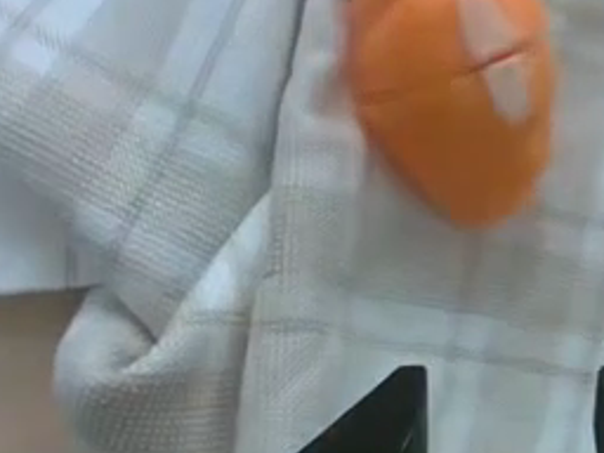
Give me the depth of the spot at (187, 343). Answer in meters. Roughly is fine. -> Approximately 0.15 m
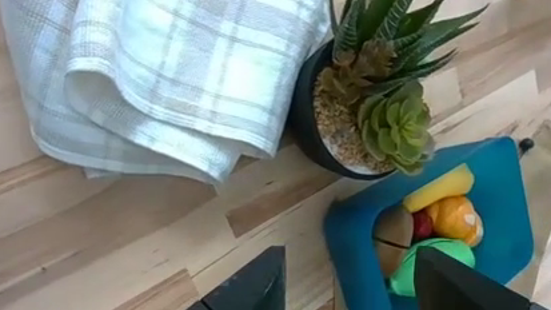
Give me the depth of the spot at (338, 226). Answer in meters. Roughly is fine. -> Approximately 0.32 m
